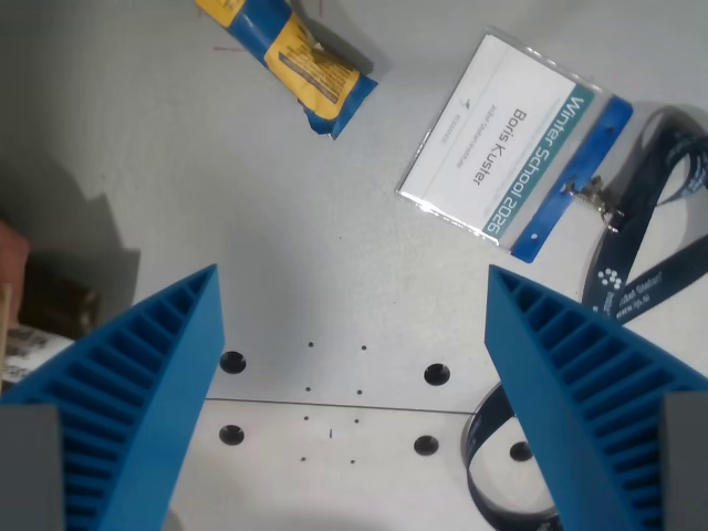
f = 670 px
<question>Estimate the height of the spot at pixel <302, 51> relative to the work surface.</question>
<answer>3.0 cm</answer>
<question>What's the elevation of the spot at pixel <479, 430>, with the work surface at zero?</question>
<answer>1.6 cm</answer>
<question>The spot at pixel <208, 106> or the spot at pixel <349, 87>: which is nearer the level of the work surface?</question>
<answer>the spot at pixel <208, 106></answer>
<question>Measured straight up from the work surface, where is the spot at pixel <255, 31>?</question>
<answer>3.1 cm</answer>
